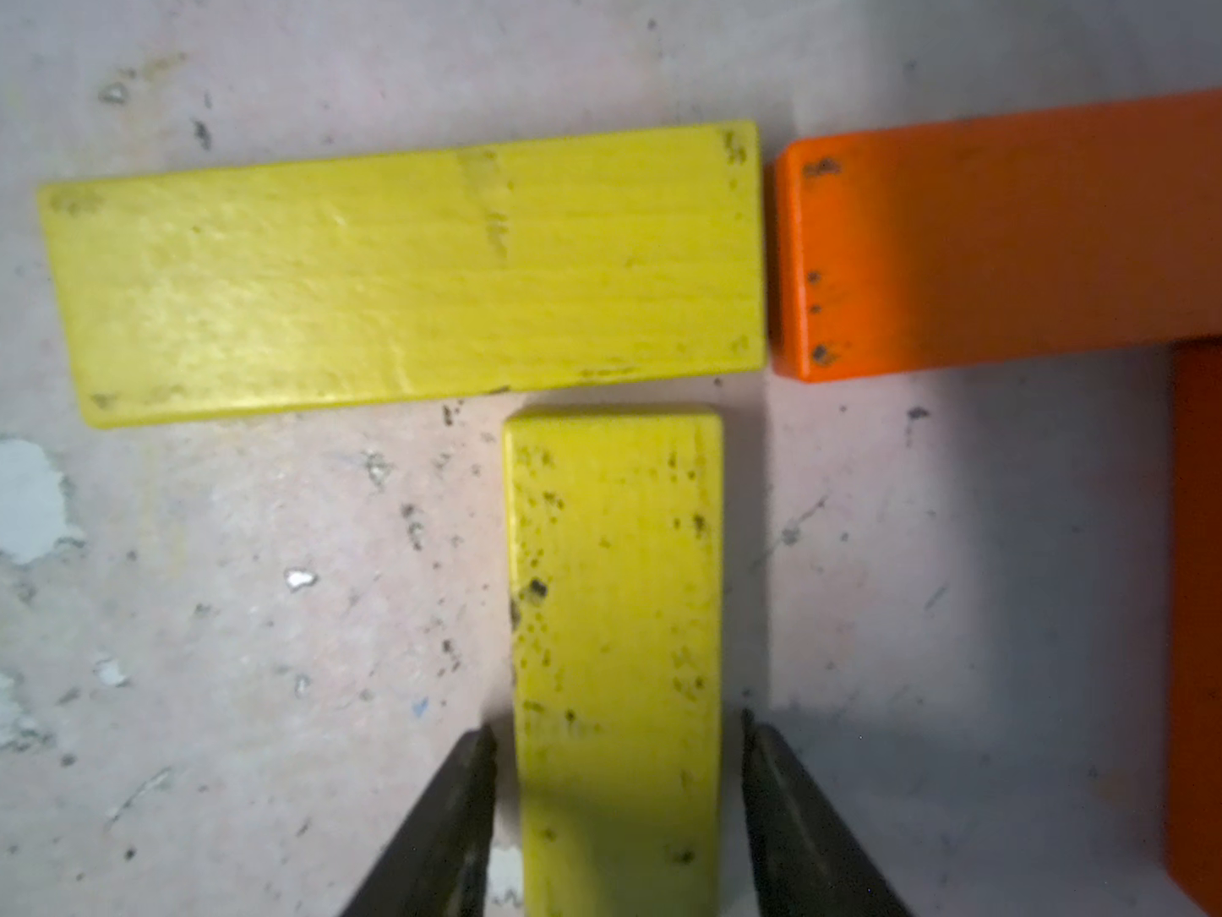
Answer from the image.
Give me the longest visible dimension of the yellow block at <550, 264>. Measure in millimetres. Number only. -> 90
